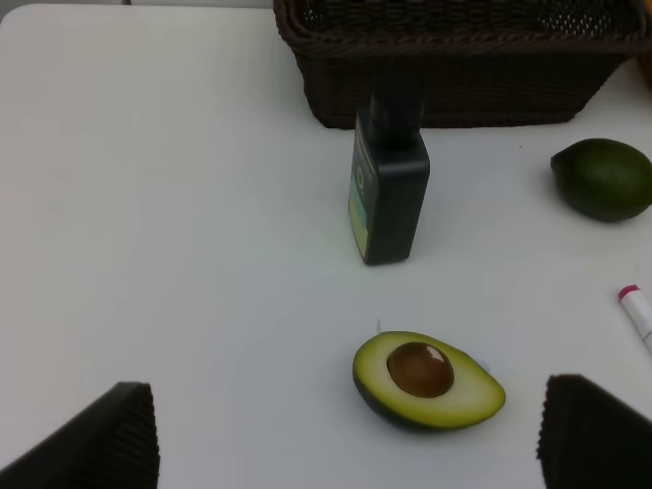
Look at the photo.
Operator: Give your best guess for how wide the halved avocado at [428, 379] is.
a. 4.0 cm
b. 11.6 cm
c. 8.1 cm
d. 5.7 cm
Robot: d.
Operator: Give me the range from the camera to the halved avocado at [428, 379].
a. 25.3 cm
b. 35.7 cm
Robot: b.
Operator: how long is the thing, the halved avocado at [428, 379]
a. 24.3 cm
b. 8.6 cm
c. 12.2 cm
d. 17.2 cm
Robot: b.
